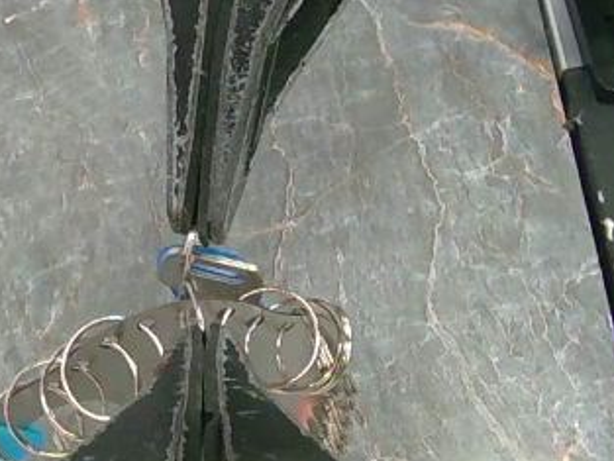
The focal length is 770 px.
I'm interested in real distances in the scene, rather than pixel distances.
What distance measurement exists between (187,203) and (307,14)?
0.054 meters

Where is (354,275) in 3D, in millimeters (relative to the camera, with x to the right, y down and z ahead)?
(21, 21, 357)

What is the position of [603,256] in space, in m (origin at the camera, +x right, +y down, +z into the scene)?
(0.129, 0.012, 0.355)

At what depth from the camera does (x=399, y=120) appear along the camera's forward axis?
15.96 inches

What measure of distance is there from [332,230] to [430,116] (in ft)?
0.275

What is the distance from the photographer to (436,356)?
1.090 feet

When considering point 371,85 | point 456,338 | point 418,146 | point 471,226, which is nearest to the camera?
point 456,338

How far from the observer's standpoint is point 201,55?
138mm

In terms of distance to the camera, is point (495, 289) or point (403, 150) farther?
point (403, 150)

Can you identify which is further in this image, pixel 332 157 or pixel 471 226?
pixel 332 157

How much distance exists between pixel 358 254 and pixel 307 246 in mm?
24

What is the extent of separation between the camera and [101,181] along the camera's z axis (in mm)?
403

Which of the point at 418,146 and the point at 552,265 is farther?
the point at 418,146

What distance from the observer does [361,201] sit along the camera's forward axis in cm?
38.0

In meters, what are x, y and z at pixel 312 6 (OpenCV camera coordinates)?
(0.001, -0.050, 0.174)

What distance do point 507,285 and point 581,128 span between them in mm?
96

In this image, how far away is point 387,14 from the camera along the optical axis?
0.451 metres

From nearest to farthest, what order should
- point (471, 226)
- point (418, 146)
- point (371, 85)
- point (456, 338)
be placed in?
point (456, 338)
point (471, 226)
point (418, 146)
point (371, 85)

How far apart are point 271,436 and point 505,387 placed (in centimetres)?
24.7

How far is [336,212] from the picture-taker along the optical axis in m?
0.377

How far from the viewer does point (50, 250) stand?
1.249 ft

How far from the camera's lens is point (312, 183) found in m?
0.388

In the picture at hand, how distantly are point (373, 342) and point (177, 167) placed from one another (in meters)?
0.207
